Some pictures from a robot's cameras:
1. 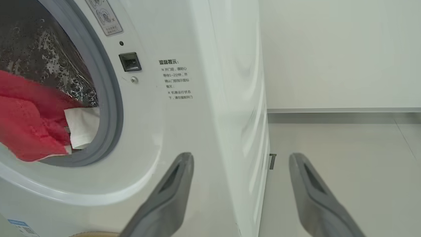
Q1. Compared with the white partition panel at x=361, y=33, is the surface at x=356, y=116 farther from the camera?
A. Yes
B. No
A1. A

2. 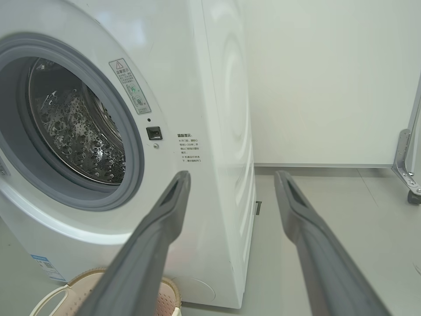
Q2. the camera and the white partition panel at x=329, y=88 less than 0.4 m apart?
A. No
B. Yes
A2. A

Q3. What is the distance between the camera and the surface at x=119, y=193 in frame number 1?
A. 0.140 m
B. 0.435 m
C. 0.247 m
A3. B

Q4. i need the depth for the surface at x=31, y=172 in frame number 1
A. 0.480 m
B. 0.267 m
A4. A

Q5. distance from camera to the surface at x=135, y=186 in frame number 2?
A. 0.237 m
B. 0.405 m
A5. B

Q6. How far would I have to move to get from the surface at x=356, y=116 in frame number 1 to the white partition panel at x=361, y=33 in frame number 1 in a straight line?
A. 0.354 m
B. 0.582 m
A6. A

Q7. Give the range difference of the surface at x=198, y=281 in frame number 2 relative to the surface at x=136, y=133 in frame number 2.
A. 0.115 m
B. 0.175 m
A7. A

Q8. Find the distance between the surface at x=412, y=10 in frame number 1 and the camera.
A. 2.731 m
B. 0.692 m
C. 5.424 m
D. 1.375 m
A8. B

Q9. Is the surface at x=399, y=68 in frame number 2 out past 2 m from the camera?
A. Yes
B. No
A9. B

